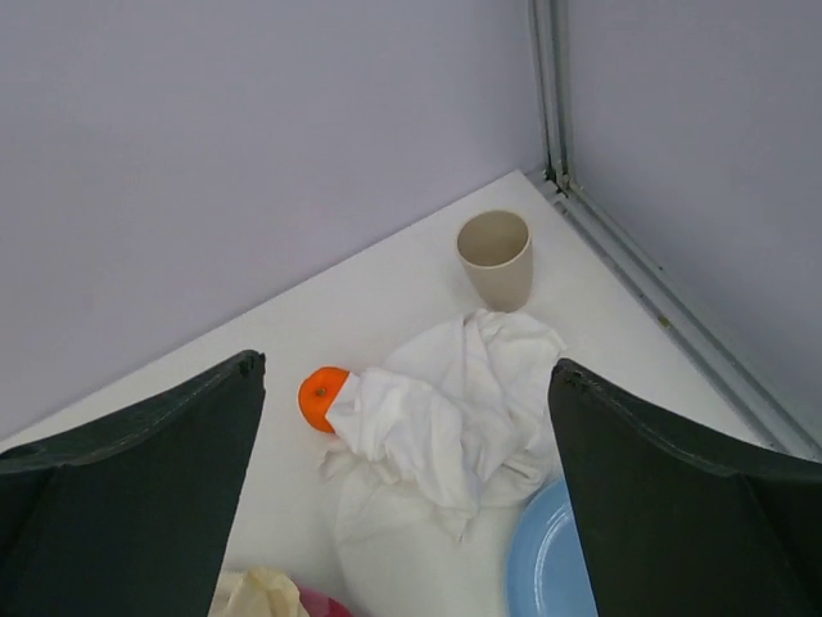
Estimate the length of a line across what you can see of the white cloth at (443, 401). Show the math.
True size ≈ 21.6 cm
Edge pixels: (441, 324), (448, 528)
Size in the image = √((448 − 441)² + (528 − 324)²) = 204 px
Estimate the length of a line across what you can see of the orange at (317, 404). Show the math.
True size ≈ 6.5 cm
Edge pixels: (312, 426), (328, 366)
Size in the image = √((328 − 312)² + (426 − 366)²) = 62 px
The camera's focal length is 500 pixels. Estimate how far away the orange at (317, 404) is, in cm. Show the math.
Distance = focal length × true size ÷ size in the image = 500 × 6.5 ÷ 62 = 52.4 cm
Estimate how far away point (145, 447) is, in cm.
8.6
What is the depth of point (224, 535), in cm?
12.1
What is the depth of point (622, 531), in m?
0.098
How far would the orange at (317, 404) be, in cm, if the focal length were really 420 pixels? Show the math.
Distance = focal length × true size ÷ size in the image = 420 × 6.5 ÷ 62 = 44.0 cm
